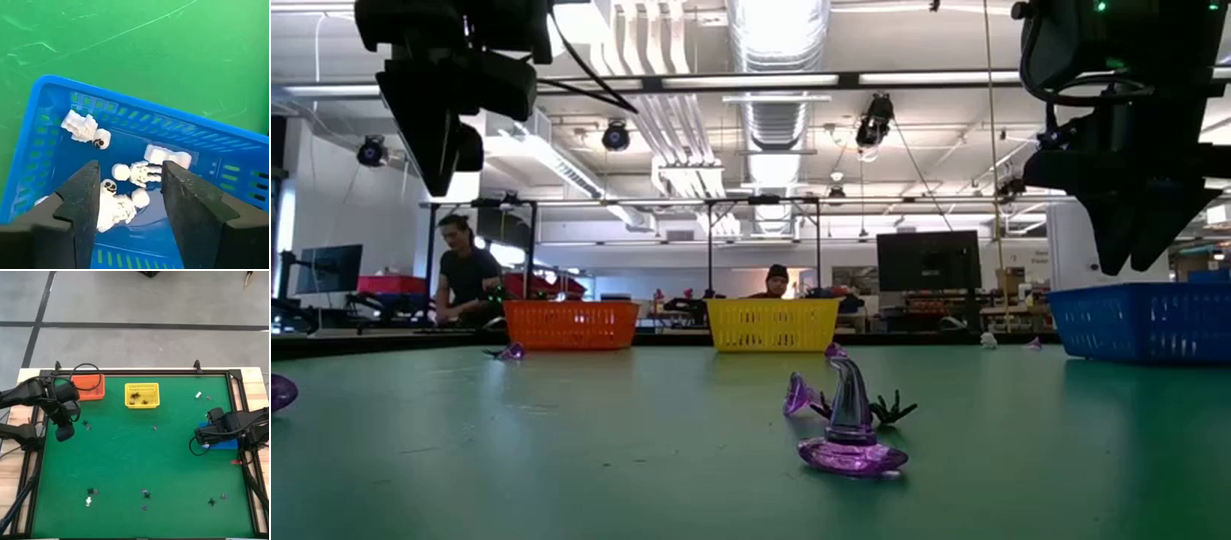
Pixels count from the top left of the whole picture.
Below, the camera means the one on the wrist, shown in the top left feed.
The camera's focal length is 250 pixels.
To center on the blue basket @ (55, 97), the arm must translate left.
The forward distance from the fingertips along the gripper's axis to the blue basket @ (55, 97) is 39 mm.
